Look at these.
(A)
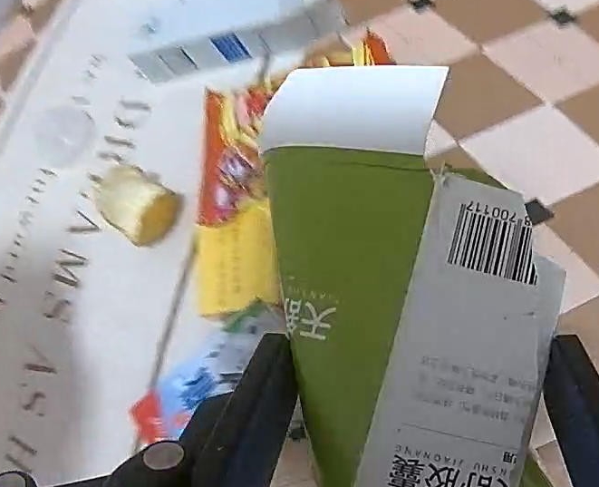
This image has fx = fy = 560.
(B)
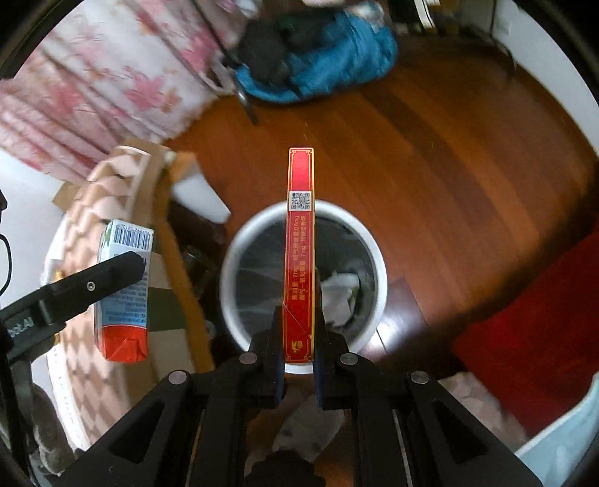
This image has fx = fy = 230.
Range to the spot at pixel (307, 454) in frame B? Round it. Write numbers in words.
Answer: Forty centimetres.
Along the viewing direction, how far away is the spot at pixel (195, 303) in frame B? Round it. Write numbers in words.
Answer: Thirty-eight centimetres.
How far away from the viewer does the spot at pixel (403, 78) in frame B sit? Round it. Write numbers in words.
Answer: Sixty-five centimetres.
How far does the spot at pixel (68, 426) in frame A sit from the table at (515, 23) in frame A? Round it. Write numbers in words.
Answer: Thirty-four centimetres.
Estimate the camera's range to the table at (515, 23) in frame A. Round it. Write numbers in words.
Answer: Twenty-seven centimetres.
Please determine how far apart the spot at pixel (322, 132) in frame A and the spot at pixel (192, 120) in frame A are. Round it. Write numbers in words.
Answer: Twenty-four centimetres.
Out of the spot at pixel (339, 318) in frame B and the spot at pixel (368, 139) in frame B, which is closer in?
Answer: The spot at pixel (339, 318) in frame B.
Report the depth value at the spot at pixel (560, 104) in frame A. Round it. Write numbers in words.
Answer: Twenty-five centimetres.
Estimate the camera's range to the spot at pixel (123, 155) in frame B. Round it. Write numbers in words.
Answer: Thirty-four centimetres.
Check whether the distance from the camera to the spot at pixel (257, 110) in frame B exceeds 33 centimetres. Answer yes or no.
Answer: Yes.
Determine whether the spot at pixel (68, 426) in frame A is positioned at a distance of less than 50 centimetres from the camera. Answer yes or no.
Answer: Yes.
